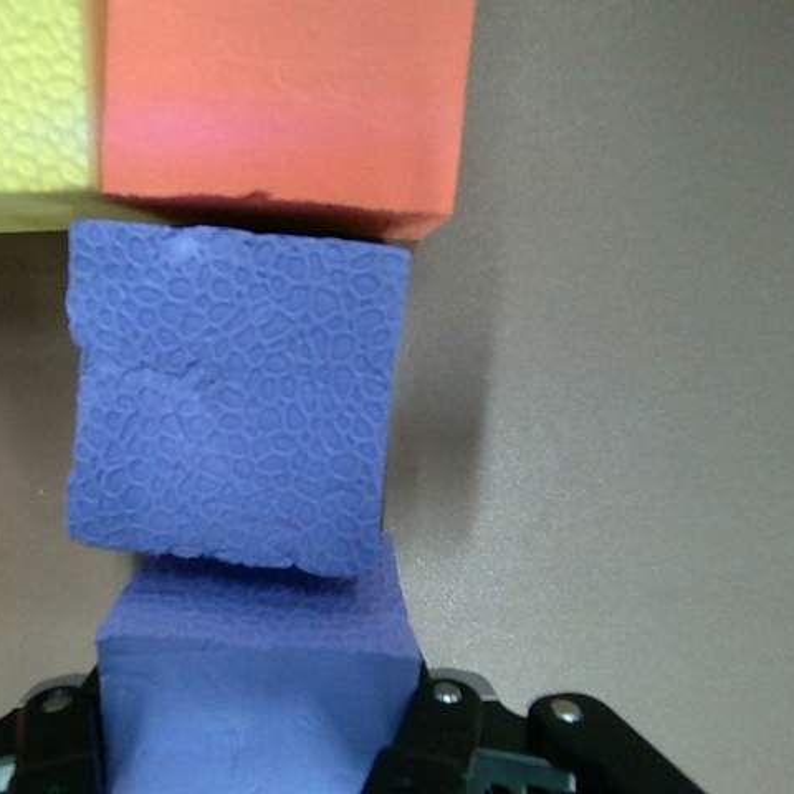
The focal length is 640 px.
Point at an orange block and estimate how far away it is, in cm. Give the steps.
Position in the image: (313, 111)
Edges: (103, 105), (461, 120)
Size in the image = √((461 - 103)² + (120 - 105)²) = 358 px
True size ≈ 6.0 cm
Distance = focal length · true size / size in the image = 640 · 6.0 / 358 = 10.7 cm
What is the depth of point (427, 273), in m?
0.165
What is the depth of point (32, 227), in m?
0.160
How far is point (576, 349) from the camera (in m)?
0.165
